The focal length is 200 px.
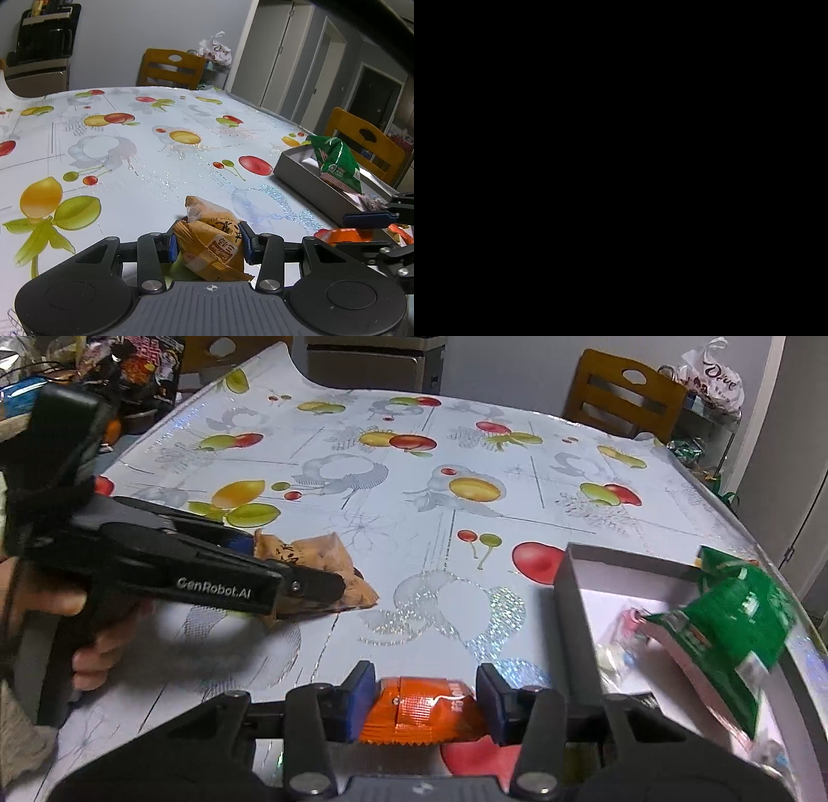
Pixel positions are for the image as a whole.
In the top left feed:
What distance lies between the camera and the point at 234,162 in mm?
304

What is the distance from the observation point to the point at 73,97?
1.329ft

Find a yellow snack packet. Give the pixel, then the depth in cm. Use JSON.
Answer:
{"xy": [211, 245], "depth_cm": 11.5}

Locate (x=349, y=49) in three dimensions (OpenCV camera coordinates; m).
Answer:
(2.454, -2.127, 2.369)

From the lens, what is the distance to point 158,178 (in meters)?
0.23

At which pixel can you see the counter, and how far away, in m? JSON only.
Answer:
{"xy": [154, 161], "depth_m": 0.255}

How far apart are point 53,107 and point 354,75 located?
441.2 centimetres

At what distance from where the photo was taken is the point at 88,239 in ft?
0.44

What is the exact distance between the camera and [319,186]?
240 mm

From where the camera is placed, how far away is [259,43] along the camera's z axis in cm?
223.1

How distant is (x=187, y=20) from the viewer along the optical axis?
1.16 metres

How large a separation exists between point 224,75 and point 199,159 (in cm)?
136.1

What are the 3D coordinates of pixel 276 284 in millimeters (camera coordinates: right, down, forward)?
(24, 40, 57)

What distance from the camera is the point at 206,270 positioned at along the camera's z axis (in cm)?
11.3

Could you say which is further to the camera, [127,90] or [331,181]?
[127,90]

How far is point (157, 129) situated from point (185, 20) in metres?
1.29

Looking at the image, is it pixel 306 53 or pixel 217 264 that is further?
pixel 306 53

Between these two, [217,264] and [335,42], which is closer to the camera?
[217,264]

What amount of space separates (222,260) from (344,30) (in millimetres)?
3688
